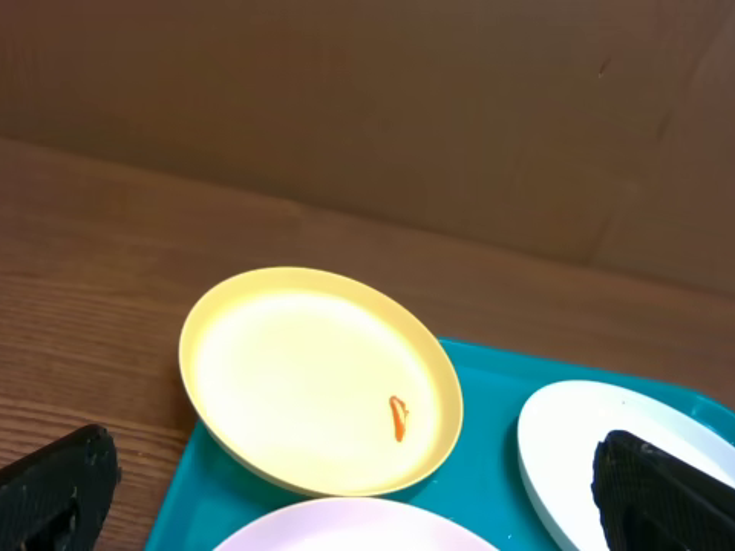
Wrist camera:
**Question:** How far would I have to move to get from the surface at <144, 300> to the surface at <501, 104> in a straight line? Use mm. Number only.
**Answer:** 415

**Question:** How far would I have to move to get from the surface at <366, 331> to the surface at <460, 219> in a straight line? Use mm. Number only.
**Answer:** 295

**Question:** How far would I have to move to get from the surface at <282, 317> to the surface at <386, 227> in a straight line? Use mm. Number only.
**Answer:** 263

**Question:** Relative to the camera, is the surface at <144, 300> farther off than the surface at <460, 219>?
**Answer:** No.

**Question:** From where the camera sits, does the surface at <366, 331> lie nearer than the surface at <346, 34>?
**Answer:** Yes.

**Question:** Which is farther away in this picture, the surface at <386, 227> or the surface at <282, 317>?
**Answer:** surface at <386, 227>

